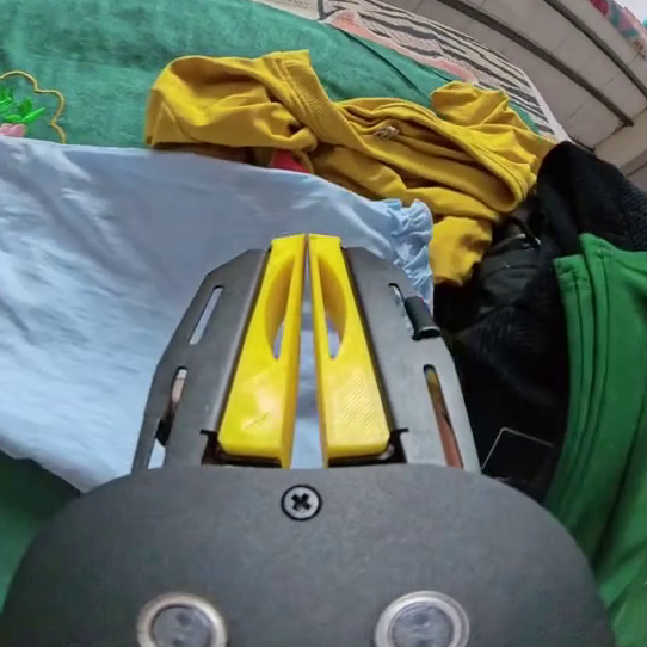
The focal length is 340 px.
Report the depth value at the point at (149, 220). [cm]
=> approximately 24 cm
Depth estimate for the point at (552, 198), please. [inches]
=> approximately 10 in
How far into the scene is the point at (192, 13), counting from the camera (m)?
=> approximately 0.33 m
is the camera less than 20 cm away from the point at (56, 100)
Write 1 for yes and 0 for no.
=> 0
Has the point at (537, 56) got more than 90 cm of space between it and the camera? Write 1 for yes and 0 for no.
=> 1
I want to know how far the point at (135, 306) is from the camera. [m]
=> approximately 0.24 m
